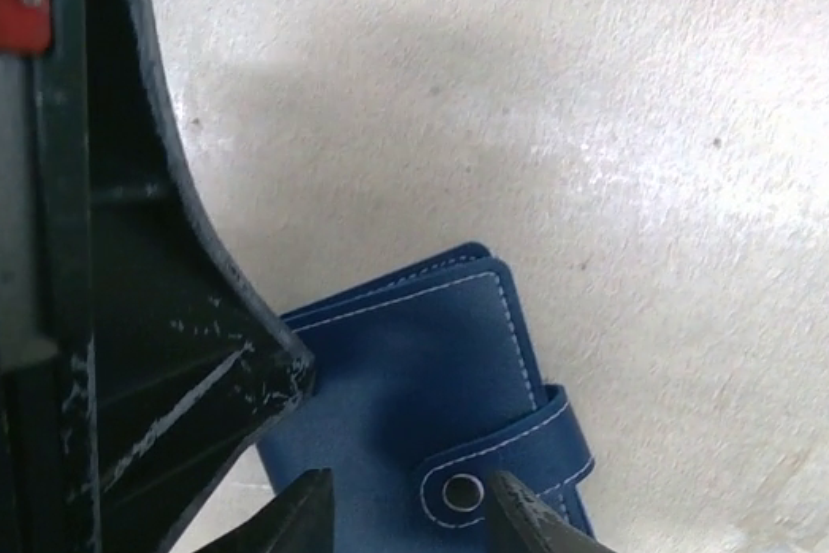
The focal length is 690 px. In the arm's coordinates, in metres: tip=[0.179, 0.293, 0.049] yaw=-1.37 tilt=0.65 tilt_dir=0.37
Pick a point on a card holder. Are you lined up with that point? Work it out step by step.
Card holder: at (435, 411)
Spot straight below the gripper: (419, 468)
Error right in the image ≈ 0.004 m
Error up in the image ≈ 0.014 m
Image right, in the arm's axes = (cos(yaw), sin(yaw)) = (cos(-1.37), sin(-1.37)) = (0.199, -0.980)
Image up, in the arm's axes = (-sin(yaw), cos(yaw)) = (0.980, 0.199)
Move = error right · image right + error up · image up = 0.004 · (0.199, -0.980) + 0.014 · (0.980, 0.199) = (0.015, -0.001) m
Target = tip + move = (0.179, 0.293) + (0.015, -0.001) = (0.194, 0.292) m
Length of the move = √(0.015² + (-0.001)²) = 0.015 m
Lined up (within 0.02 m)? 0.015 < 0.02, so yes
